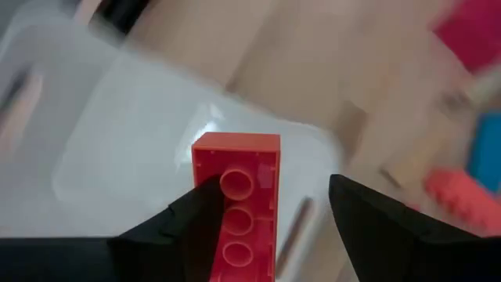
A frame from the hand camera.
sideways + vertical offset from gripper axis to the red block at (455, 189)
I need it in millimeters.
right: 165 millimeters / down: 56 millimeters
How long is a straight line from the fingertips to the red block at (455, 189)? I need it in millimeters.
approximately 198 millimeters
